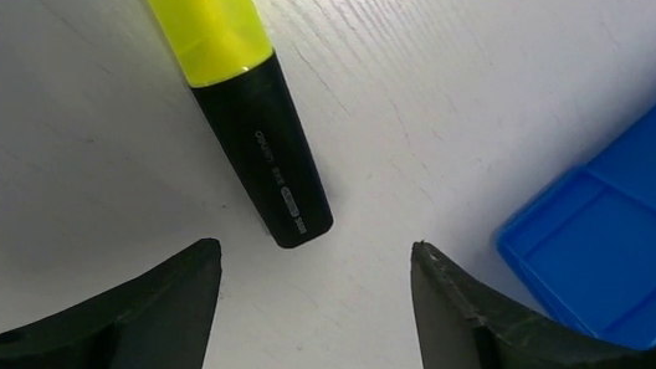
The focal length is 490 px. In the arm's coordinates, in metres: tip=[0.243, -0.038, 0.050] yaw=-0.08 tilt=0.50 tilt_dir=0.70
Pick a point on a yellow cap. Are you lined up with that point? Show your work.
Yellow cap: at (209, 18)
Spot straight below the gripper: (286, 203)
Gap right in the image ≈ -0.018 m
Gap up in the image ≈ 0.065 m
Image right, in the arm's axes = (cos(yaw), sin(yaw)) = (cos(-0.08), sin(-0.08)) = (0.997, -0.080)
Image up, in the arm's axes = (-sin(yaw), cos(yaw)) = (0.080, 0.997)
Move = gap right * image right + gap up * image up = -0.018 * (0.997, -0.080) + 0.065 * (0.080, 0.997) = (-0.013, 0.066) m
Target = tip + move = (0.243, -0.038) + (-0.013, 0.066) = (0.230, 0.028) m
Length of the move = sqrt((-0.013)^2 + 0.066^2) = 0.067 m
Lined up (within 0.02 m)? 0.067 >= 0.02, so no
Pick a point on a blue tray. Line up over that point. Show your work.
Blue tray: at (639, 254)
Spot straight below the gripper: (286, 203)
Gap right in the image ≈ 0.129 m
Gap up in the image ≈ -0.027 m
Image right, in the arm's axes = (cos(yaw), sin(yaw)) = (cos(-0.08), sin(-0.08)) = (0.997, -0.080)
Image up, in the arm's axes = (-sin(yaw), cos(yaw)) = (0.080, 0.997)
Move = gap right * image right + gap up * image up = 0.129 * (0.997, -0.080) + (-0.027) * (0.080, 0.997) = (0.126, -0.037) m
Target = tip + move = (0.243, -0.038) + (0.126, -0.037) = (0.369, -0.075) m
Length of the move = sqrt(0.126^2 + (-0.037)^2) = 0.131 m
Lined up to begin with (within 0.02 m)? 0.131 >= 0.02, so no
